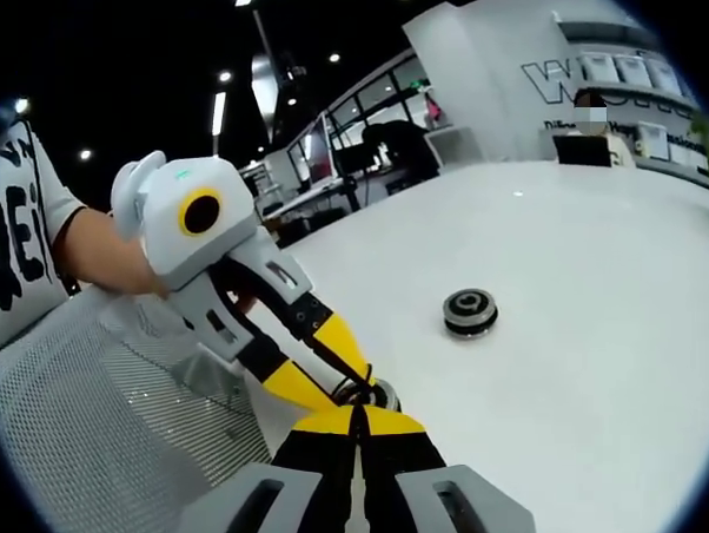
Query: Tell me the distance between the camera and the spot at 326,267.
Result: That's 0.406 meters.
Query: Please give distance of the spot at 530,178 from the spot at 568,311.
Result: The distance is about 0.492 meters.
Query: Between the spot at 568,311 and the spot at 444,226, which is nearer the lens?
Result: I'd say the spot at 568,311.
Query: I want to know how far the spot at 326,267 is from the spot at 291,165.
Result: Approximately 4.080 meters.
Query: Report the depth value at the spot at 537,226.
Result: That's 0.262 meters.
Query: quick q: the spot at 530,178 under 0.36 meters from the cam?
Result: No.
Query: distance camera the spot at 291,165
Result: It's 3.948 meters away.
